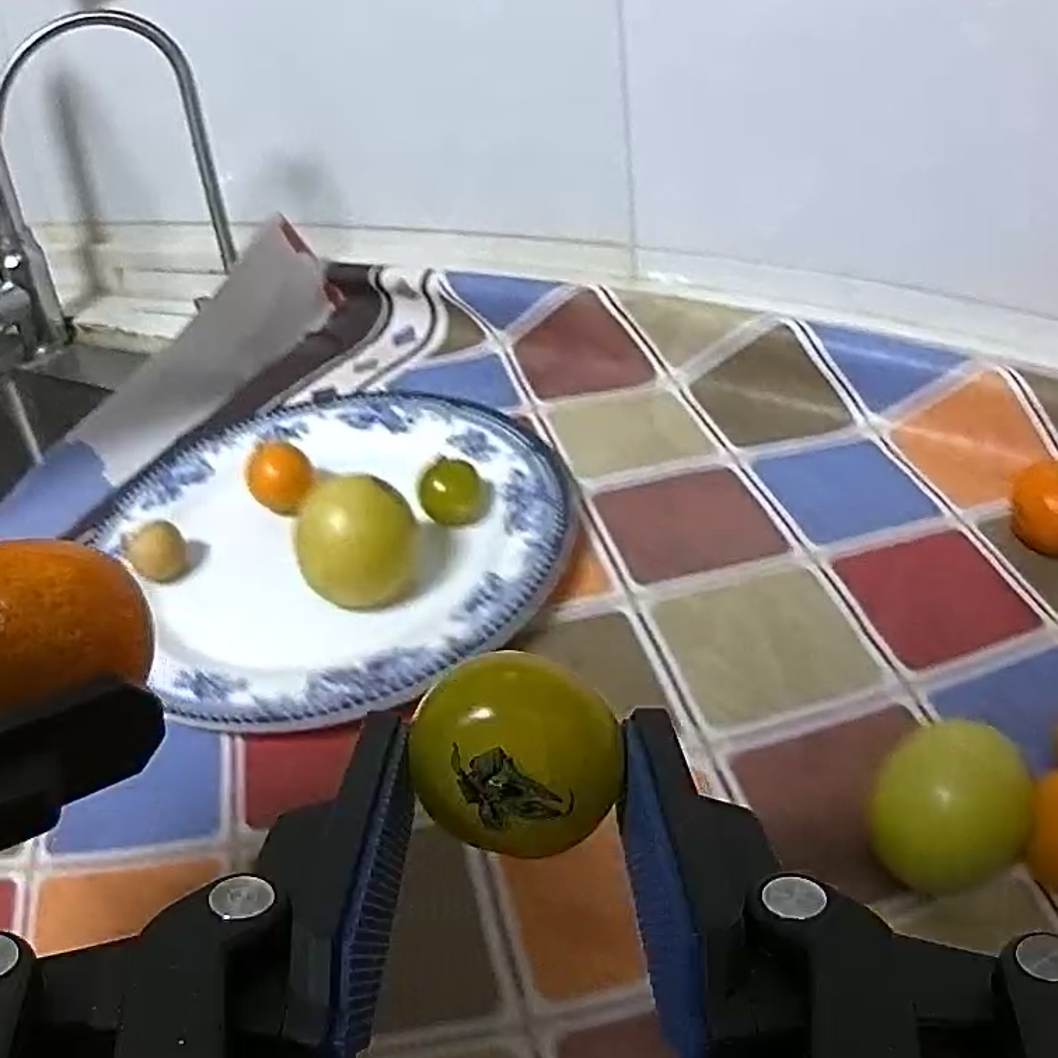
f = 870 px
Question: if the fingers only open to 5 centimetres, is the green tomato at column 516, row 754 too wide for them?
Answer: no

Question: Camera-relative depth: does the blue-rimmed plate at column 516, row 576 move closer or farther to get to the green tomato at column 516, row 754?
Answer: closer

